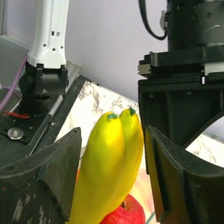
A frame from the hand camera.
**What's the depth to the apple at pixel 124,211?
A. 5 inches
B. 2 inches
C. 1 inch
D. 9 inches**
D.

